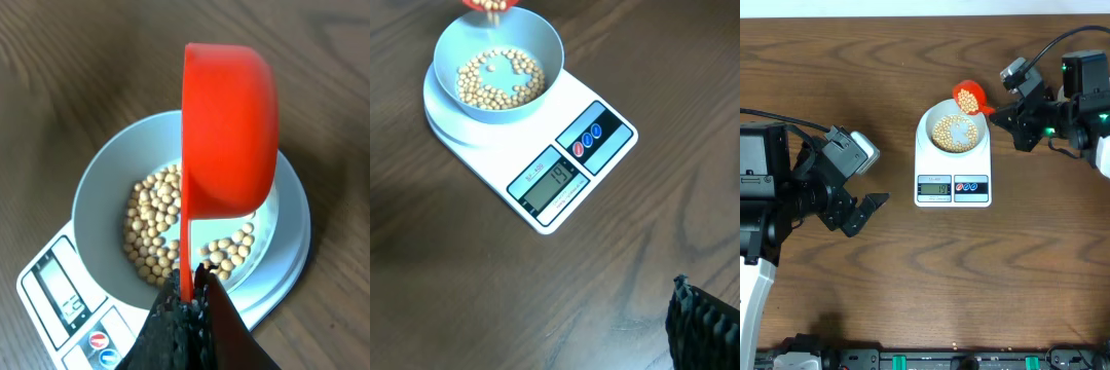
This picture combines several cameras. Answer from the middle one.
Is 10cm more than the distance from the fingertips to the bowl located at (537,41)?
No.
